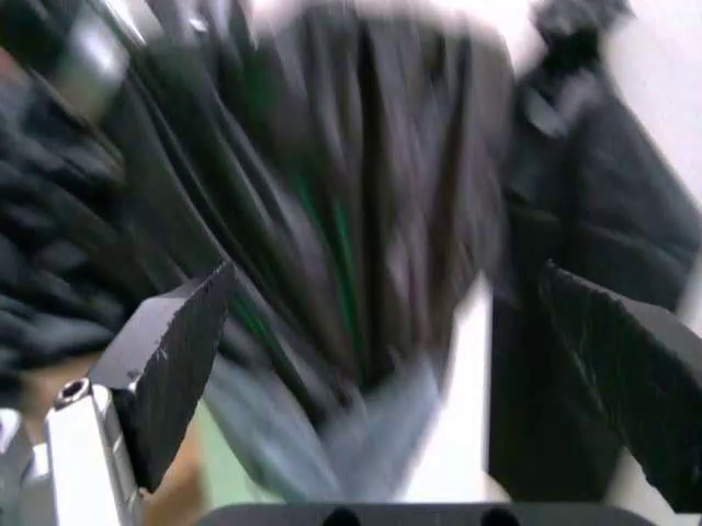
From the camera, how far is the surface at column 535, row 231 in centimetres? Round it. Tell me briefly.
Depth: 37 centimeters.
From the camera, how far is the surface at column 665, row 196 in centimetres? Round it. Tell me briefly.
Depth: 29 centimeters.
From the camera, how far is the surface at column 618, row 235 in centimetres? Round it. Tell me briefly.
Depth: 30 centimeters.
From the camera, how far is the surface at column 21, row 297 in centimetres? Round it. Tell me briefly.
Depth: 62 centimeters.
